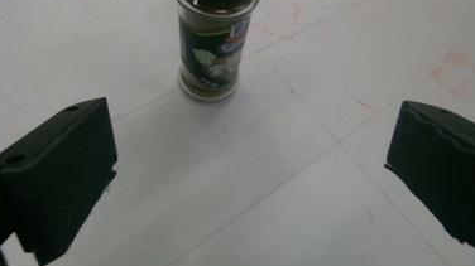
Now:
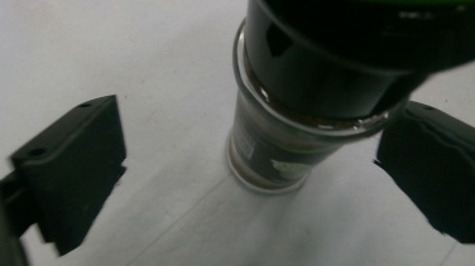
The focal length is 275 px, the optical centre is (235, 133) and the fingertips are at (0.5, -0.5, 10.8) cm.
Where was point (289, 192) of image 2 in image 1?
[227, 96]
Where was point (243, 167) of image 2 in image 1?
[185, 74]
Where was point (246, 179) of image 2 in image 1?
[188, 89]
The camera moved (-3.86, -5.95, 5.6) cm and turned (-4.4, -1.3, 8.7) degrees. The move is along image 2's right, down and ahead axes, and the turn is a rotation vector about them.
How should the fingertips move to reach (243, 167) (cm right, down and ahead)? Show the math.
Match in image 1: (185, 74)
Lens distortion: small
With the camera's turn undone = (185, 74) rotated by (4.4, 1.3, -8.7) degrees = (180, 60)
Shift in y = 60 - 167 = -107 px
Pixels from centre = 60 - 133 = -73 px
Depth = (focal length * move down - pixels from centre * move ahead) / shift = (275 * (-5.95) - (-73) * 5.6) / (-107) = (-1636.25 - (-408.8)) / (-107) = -1227.45 / (-107) = 11.5 cm
Right of the camera = (x - centre x) * depth / focal length = (243 - 235) * 11.5 / 275 = 0.3 cm
Down from the camera = (y - centre y) * depth / focal length = (167 - 133) * 11.5 / 275 = 1.4 cm
From the fingertips = (right, down, depth) - fingertips = (0.3, 1.4, 11.5) - (0.5, -0.5, 10.8) = (-0.2, 1.9, 0.7) cm
If I closed now, would that point be between the fingertips? no
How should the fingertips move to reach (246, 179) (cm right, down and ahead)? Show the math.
Match in image 1: (188, 89)
Lens distortion: small
With the camera's turn undone = (188, 89) rotated by (4.4, 1.3, -8.7) degrees = (186, 75)
Shift in y = 75 - 179 = -104 px
Pixels from centre = 75 - 133 = -58 px
Depth = (focal length * move down - pixels from centre * move ahead) / shift = (275 * (-5.95) - (-58) * 5.6) / (-104) = (-1636.25 - (-324.8)) / (-104) = -1311.45 / (-104) = 12.6 cm
Right of the camera = (x - centre x) * depth / focal length = (246 - 235) * 12.6 / 275 = 0.5 cm
Down from the camera = (y - centre y) * depth / focal length = (179 - 133) * 12.6 / 275 = 2.1 cm
From the fingertips = (right, down, depth) - fingertips = (0.5, 2.1, 12.6) - (0.5, -0.5, 10.8) = (0.0, 2.6, 1.8) cm
If I closed now, would that point be between the fingertips? no
